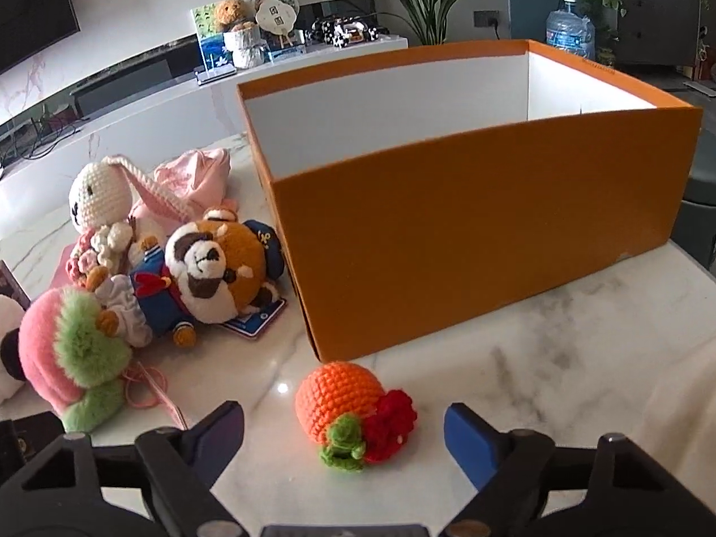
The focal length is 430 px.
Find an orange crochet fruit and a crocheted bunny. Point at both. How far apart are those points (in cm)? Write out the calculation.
Orange crochet fruit: pixel (338, 388), depth: about 19.0 cm
Crocheted bunny: pixel (102, 189), depth: about 26.8 cm
Offset in the image plane: about 21.6 cm
Depth offset = 26.8 - 19.0 = 7.8 cm
Straight-line distance = sqrt(offset in the image plane^2 + depth offset^2) = sqrt(21.6^2 + 7.8^2) = 23.0 cm
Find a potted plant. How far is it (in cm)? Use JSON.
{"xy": [429, 3], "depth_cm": 141.2}
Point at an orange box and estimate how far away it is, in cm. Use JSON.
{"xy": [438, 187], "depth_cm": 18.5}
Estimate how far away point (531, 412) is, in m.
0.203
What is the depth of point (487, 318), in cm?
25.2
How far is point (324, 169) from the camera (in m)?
0.164
